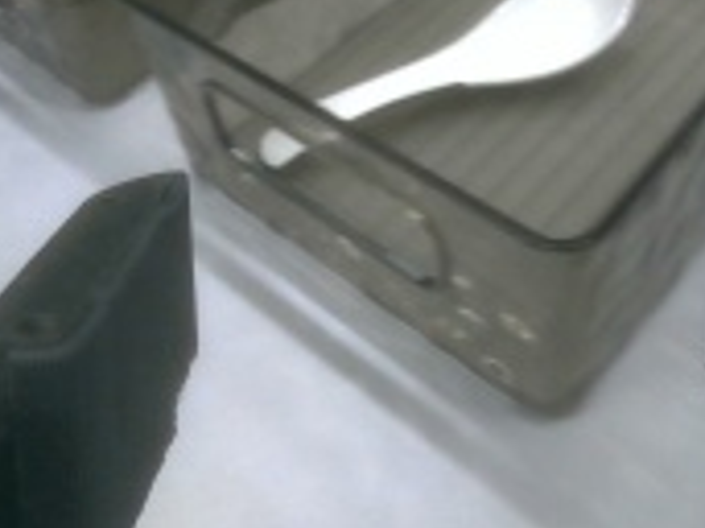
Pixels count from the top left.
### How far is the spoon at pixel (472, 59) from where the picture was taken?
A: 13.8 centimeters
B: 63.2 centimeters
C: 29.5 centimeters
C

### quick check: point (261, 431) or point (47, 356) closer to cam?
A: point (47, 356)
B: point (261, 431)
A

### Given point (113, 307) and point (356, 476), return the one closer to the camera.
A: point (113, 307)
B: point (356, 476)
A

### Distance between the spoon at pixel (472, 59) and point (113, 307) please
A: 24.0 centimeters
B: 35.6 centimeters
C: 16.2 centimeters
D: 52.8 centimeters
A

